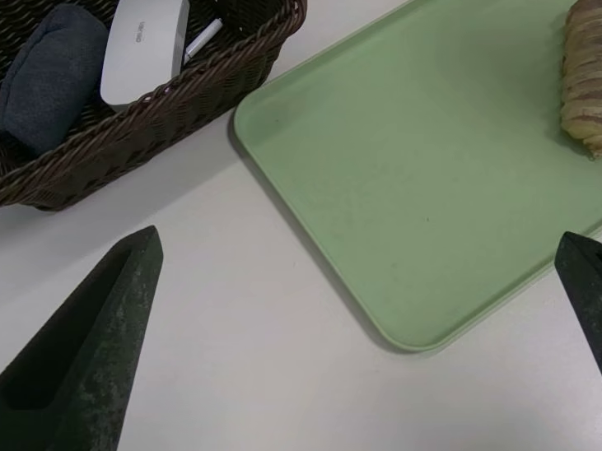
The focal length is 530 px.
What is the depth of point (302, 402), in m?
0.390
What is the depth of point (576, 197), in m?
0.428
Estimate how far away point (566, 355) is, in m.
0.391
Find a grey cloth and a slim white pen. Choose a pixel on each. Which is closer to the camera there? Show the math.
Grey cloth: at (52, 77), depth ≈ 42.2 cm
Slim white pen: at (213, 28), depth ≈ 47.9 cm
Comparison: 42.2 < 47.9
Closer to the camera: grey cloth
